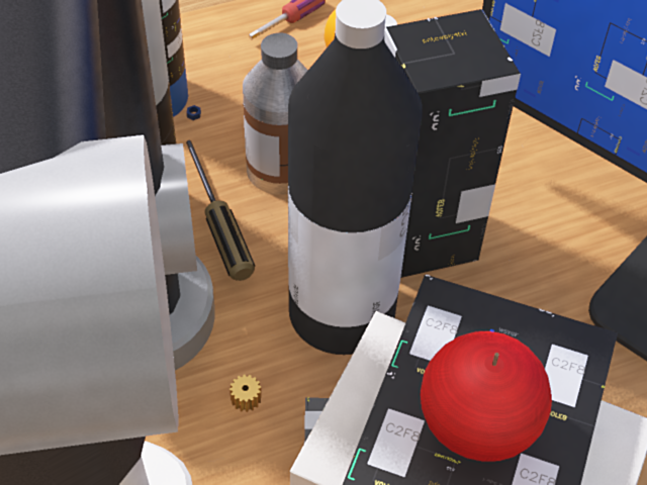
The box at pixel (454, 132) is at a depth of 30.8 in.
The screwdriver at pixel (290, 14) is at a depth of 43.1 in.
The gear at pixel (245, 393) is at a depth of 32.1 in.
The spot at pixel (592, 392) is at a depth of 27.3 in.
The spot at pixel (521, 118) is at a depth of 40.5 in.
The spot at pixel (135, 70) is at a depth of 25.3 in.
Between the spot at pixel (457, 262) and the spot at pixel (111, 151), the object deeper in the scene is the spot at pixel (457, 262).
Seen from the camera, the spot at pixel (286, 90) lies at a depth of 34.5 in.
